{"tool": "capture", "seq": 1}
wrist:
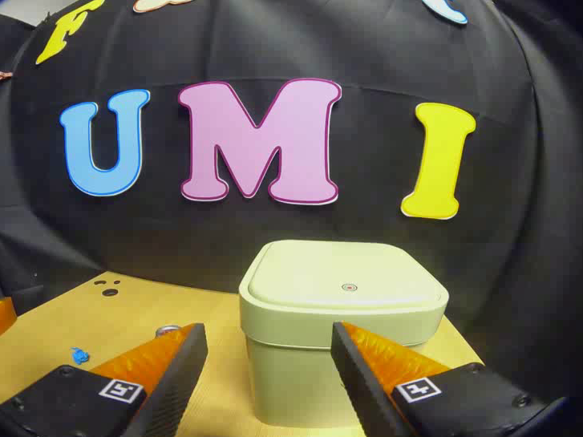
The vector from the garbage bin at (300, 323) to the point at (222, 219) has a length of 17.6 inches.
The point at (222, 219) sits 23.1 inches from the camera.
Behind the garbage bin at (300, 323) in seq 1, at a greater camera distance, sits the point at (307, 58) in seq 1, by 10.2 inches.
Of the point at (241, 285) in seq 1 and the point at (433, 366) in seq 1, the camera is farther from the point at (241, 285) in seq 1.
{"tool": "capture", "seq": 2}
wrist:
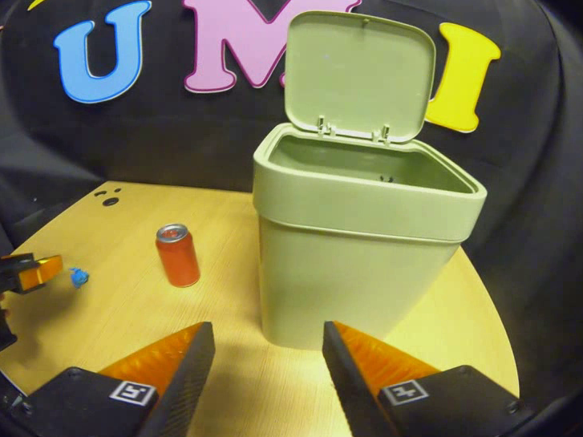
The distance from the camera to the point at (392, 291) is 8.7 inches.
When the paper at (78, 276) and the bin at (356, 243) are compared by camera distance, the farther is the paper.
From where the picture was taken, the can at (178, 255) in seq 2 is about 14.8 inches away.
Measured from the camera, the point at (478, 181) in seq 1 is 19.6 inches away.
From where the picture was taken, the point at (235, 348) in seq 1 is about 18.7 inches away.
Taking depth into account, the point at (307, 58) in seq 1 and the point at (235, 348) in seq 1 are 28.0 inches apart.
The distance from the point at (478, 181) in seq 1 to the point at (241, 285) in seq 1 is 23.5 inches.
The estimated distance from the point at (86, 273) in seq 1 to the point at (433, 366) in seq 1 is 40.6 inches.
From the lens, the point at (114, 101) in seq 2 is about 18.4 inches away.
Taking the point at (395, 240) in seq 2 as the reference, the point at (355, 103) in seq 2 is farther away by 4.6 inches.
